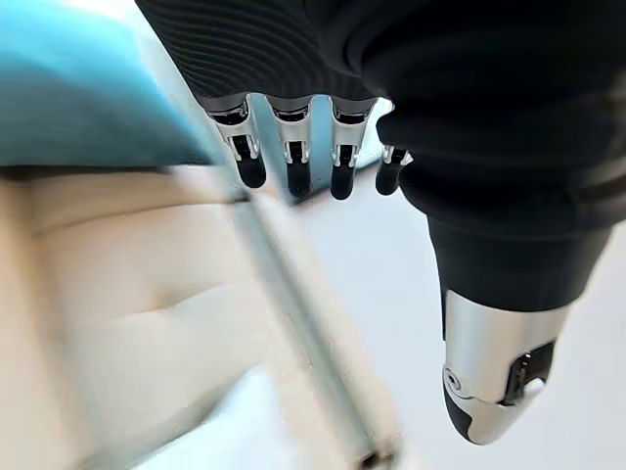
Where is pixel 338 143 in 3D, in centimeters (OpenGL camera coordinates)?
(1.1, 6.3, -17.7)

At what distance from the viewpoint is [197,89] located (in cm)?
9.8

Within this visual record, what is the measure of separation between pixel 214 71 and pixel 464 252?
82 millimetres

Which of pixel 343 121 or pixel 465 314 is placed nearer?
pixel 465 314

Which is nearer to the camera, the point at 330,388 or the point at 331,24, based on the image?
the point at 331,24

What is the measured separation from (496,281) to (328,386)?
578 millimetres

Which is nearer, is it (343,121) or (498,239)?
(498,239)

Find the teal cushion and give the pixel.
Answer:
(79, 93)

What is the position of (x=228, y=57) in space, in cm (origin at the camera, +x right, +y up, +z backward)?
(-2.4, 5.1, -8.1)

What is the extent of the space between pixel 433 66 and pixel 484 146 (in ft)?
0.054

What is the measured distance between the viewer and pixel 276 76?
3.41 inches

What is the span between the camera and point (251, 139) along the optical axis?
0.471ft

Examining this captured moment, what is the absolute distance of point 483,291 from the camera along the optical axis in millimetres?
64

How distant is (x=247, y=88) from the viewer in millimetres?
96

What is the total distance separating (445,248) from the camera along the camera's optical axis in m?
0.070

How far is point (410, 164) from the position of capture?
0.068 metres

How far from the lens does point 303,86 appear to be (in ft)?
0.298
